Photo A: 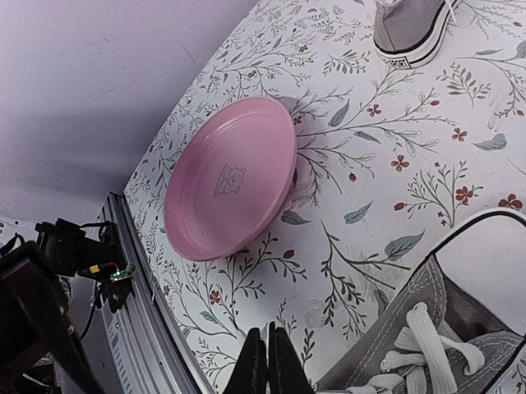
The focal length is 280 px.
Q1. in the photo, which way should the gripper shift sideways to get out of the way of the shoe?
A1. left

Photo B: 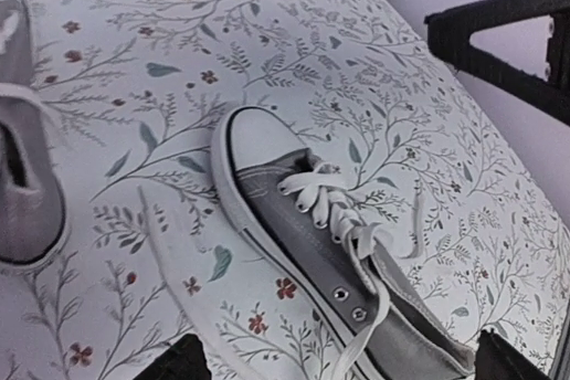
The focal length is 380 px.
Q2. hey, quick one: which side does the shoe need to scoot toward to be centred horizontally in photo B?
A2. right

